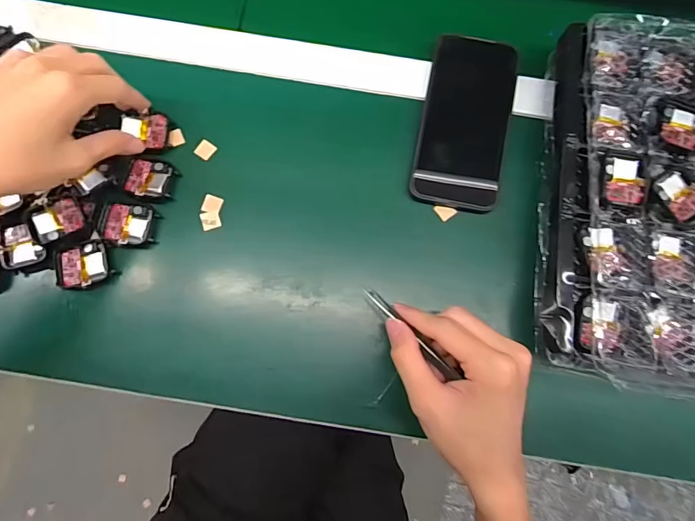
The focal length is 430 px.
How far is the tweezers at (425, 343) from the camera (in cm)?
33.6
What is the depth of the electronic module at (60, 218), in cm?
35.8
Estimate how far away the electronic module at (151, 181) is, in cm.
37.2
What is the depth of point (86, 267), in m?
0.35
